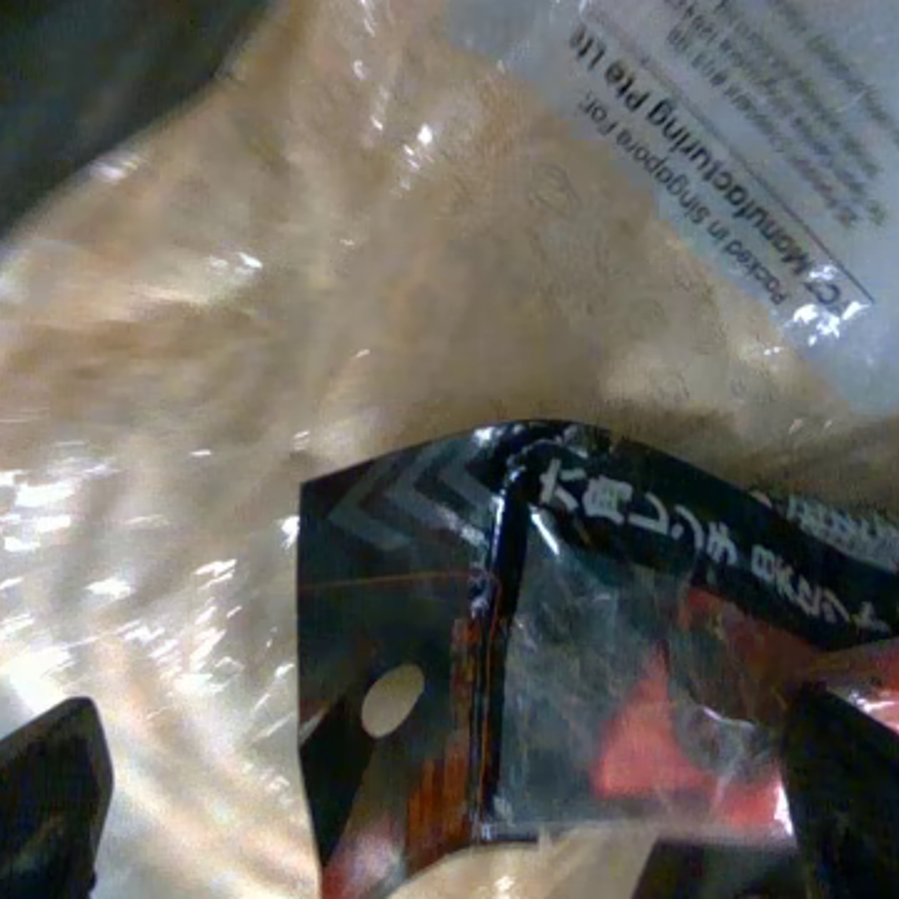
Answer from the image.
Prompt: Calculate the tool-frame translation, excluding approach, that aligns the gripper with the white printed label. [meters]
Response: To point right at the white printed label, I need to shift 0.059 m right and 0.055 m up.

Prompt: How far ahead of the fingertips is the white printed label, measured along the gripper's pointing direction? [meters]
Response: Ignoring sideways offset, the white printed label is ahead of the fingertips along the gripper's pointing direction by 0.052 m.

